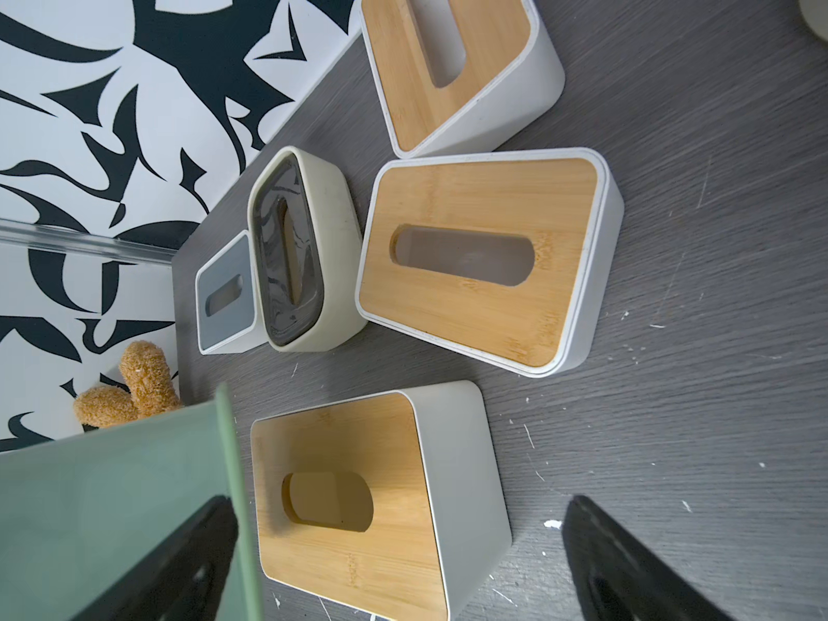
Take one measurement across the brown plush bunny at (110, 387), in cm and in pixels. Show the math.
Physical size ≈ 17.1 cm
Opposite edges: (77, 397), (169, 371)
Apparent size = √((169 − 77)² + (397 − 371)²) = 96 px
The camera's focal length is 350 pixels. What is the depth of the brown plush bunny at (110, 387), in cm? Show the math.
Depth = focal length × physical size ÷ apparent size = 350 × 17.1 ÷ 96 = 62.3 cm
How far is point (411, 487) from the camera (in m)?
0.213
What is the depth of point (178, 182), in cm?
62.8
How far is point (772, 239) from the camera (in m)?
0.182
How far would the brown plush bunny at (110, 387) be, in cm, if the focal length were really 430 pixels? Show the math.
Depth = focal length × physical size ÷ apparent size = 430 × 17.1 ÷ 96 = 76.6 cm
